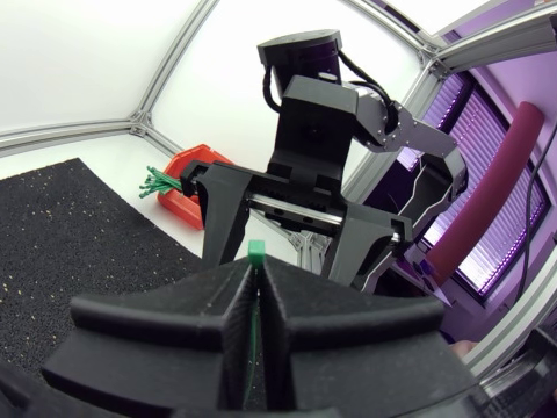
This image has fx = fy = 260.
<question>From the camera, how far is point <386, 230> in inches? Just the number.</question>
<answer>6.3</answer>
<question>Report the depth value at the red box @ <181, 208>. Answer in inches. Just the number.</question>
<answer>20.7</answer>
<question>Between point <37, 223> and point <310, 197>, which is nearer the lens?</question>
<answer>point <310, 197></answer>
<question>Point <73, 146> is how far from the camera in inches? Just the number.</question>
<answer>19.4</answer>
<question>How far is point <78, 40> beyond point <331, 48> as seen from the camera in inches? Just the number.</question>
<answer>7.5</answer>
<question>Report the point-to-point distance between point <310, 197> and the red box @ <181, 208>. Answer in inches. Just the number.</question>
<answer>16.8</answer>
